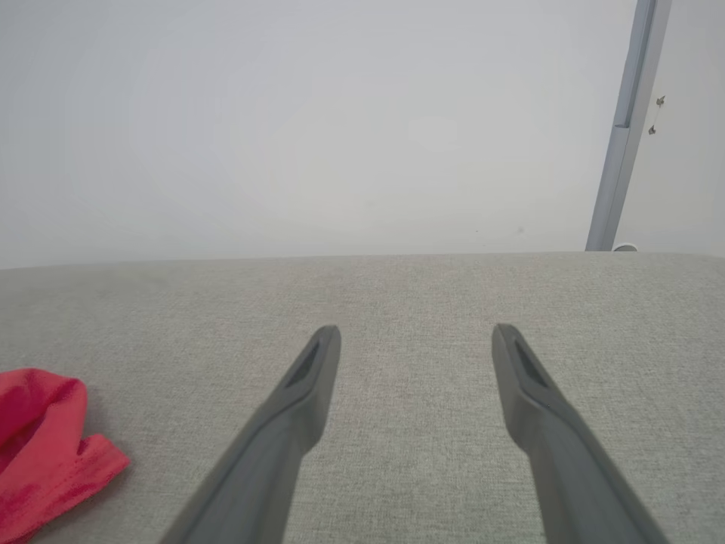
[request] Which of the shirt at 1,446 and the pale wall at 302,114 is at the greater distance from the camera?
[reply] The pale wall.
